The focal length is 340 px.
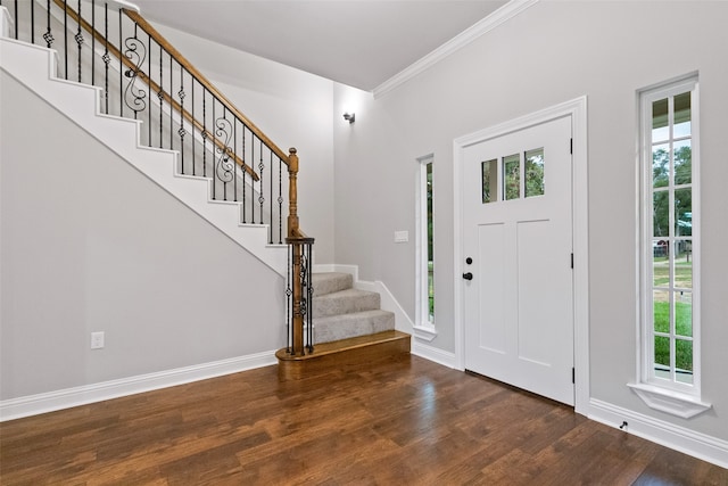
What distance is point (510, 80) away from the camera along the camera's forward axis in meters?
2.76

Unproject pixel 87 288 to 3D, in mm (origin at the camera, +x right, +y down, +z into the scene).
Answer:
(-2077, 341, 2520)

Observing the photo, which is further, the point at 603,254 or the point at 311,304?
the point at 311,304

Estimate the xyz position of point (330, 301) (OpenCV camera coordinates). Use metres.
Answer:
(-0.37, 0.64, 3.71)

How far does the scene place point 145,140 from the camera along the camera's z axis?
3.66 meters

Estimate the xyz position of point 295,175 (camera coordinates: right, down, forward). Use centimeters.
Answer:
(-70, -68, 342)

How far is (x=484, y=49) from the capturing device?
296 cm

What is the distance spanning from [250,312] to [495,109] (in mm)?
2877

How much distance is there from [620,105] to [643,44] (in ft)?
1.14

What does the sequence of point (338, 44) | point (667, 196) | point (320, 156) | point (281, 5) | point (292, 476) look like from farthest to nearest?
point (320, 156) > point (338, 44) > point (281, 5) > point (667, 196) > point (292, 476)

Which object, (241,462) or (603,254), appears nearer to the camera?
(241,462)

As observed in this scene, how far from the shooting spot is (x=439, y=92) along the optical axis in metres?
3.36

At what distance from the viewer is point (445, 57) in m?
3.30

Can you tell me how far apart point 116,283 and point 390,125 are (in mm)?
3120

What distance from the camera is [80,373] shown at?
8.19 ft

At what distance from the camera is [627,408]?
82.9 inches

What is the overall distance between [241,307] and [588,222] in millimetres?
2933

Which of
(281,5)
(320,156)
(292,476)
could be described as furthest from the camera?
(320,156)

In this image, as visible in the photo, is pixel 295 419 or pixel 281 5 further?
pixel 281 5

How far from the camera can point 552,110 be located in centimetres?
248

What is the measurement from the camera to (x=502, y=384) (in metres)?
2.81

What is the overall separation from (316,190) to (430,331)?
2.64m

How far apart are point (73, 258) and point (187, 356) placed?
3.77 ft
